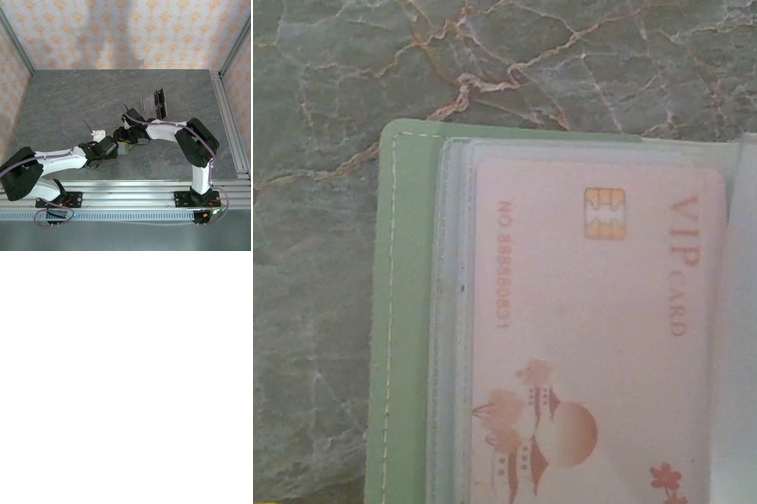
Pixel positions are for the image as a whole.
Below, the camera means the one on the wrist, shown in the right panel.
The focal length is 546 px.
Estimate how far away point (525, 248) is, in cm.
11.3
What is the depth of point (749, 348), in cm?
11.1
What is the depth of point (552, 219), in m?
0.12
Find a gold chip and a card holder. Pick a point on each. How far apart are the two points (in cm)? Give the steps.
Gold chip: at (600, 212), depth ≈ 11.6 cm
Card holder: at (409, 399), depth ≈ 11.1 cm
Gap across the image ≈ 5.5 cm
Depth gap = 11.6 - 11.1 = 0.5 cm
Straight-line distance = √(gap across the image² + depth gap²) = √(5.5² + 0.5²) = 5.5 cm
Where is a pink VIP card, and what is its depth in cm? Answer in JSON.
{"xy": [583, 399], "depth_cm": 11.0}
